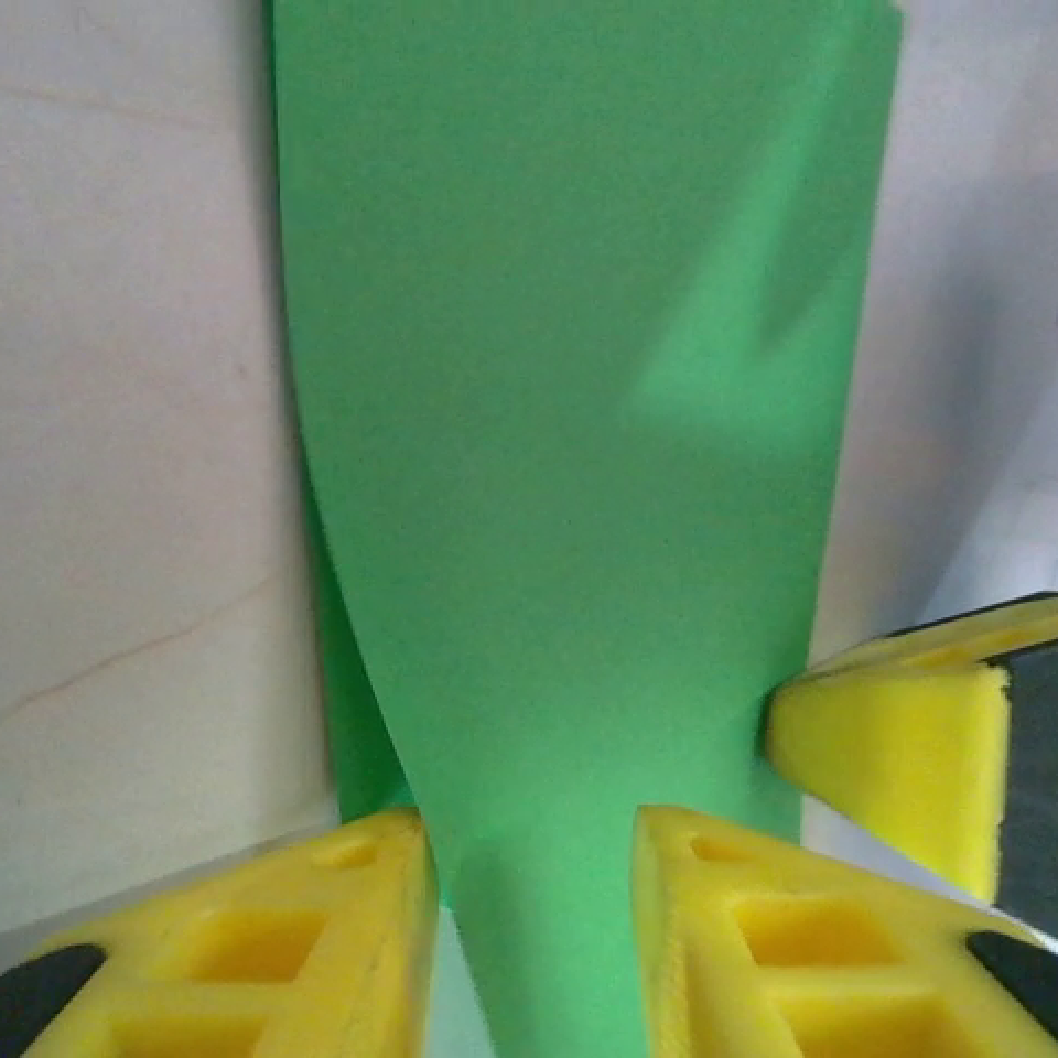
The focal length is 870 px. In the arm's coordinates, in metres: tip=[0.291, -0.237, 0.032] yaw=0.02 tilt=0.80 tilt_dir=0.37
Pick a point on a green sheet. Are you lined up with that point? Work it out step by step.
Green sheet: pixel (578, 219)
Going straight down, the gripper lands at: (443, 798)
Offset right in the image ≈ 0.021 m
Offset up in the image ≈ 0.068 m
Image right, in the arm's axes = (cos(yaw), sin(yaw)) = (cos(0.02), sin(0.02)) = (1.000, 0.020)
Image up, in the arm's axes = (-sin(yaw), cos(yaw)) = (-0.020, 1.000)
Move = offset right × image right + offset up × image up = 0.021 × (1.000, 0.020) + 0.068 × (-0.020, 1.000) = (0.020, 0.068) m
Goal = tip + move = (0.291, -0.237) + (0.020, 0.068) = (0.311, -0.169) m
Length of the move = √(0.020² + 0.068²) = 0.071 m
Lined up (within 0.02 m)? 0.071 ≥ 0.02, so no
